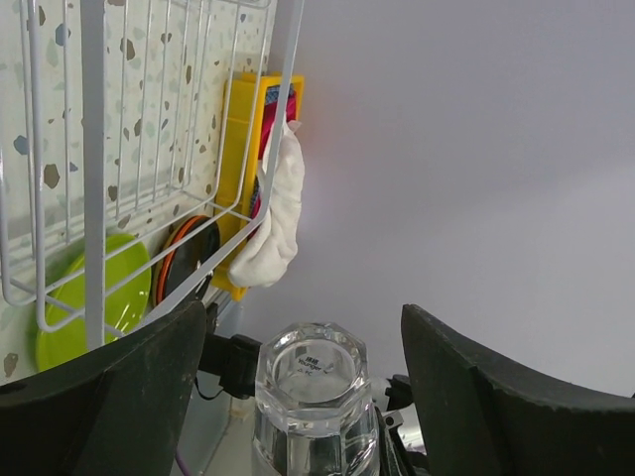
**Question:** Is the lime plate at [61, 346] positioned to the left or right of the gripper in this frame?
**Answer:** left

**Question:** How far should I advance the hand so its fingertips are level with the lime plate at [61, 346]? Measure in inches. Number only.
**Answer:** 3.0

